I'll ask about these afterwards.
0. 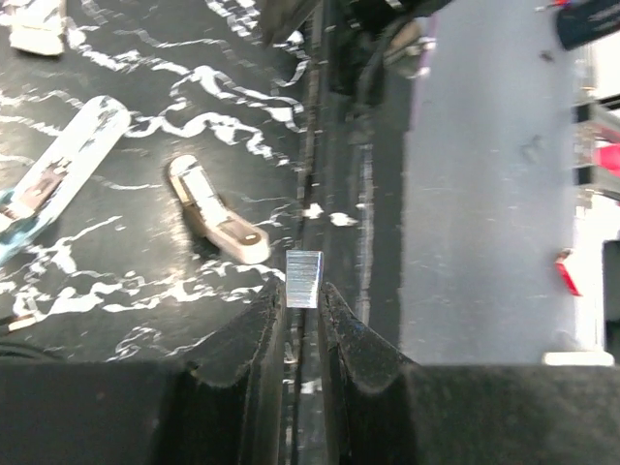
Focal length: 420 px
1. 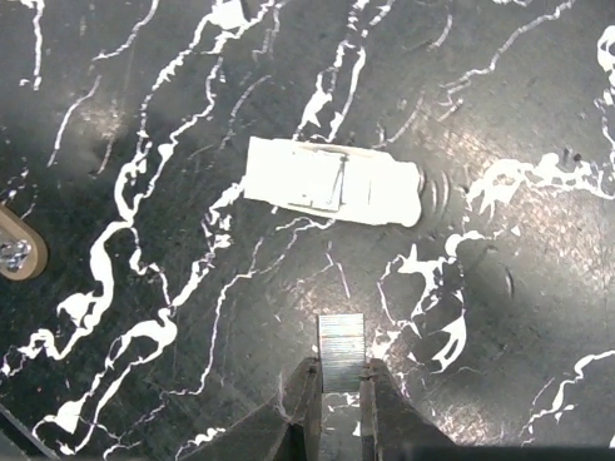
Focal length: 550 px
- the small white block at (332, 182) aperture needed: 32 millimetres
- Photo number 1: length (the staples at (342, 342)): 21 millimetres
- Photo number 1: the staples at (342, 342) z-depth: 146 millimetres
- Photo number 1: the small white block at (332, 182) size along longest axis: 84 millimetres
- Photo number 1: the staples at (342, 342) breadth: 13 millimetres
